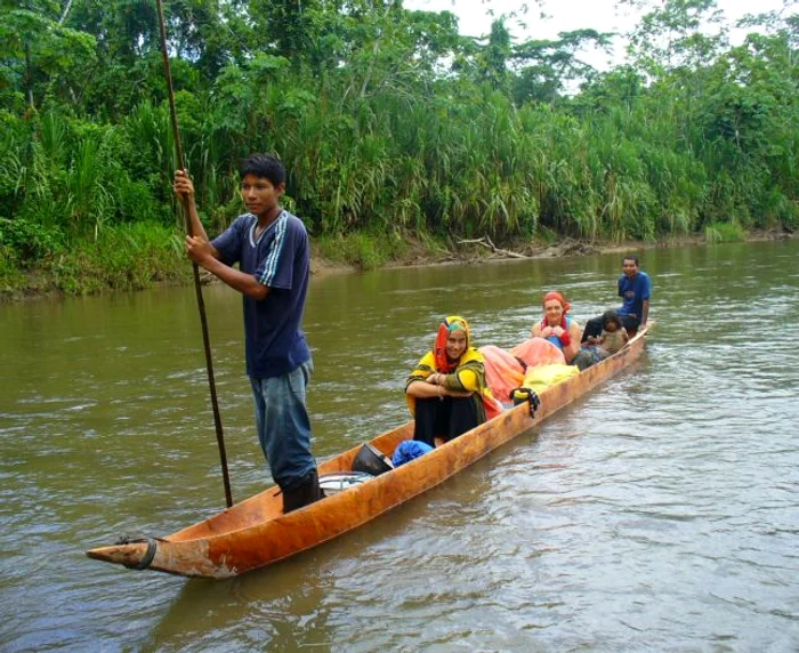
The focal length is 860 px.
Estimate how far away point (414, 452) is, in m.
5.04
